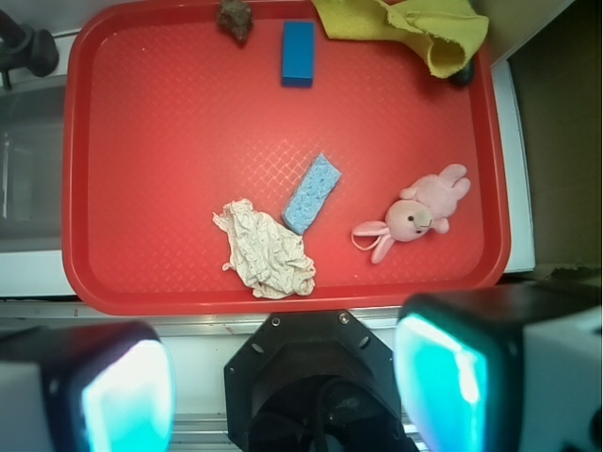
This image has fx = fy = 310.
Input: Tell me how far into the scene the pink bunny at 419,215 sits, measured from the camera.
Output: 264 millimetres
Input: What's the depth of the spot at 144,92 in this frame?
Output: 298 millimetres
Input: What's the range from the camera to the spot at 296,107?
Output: 298 millimetres
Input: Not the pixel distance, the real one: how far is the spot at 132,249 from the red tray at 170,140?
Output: 109 millimetres
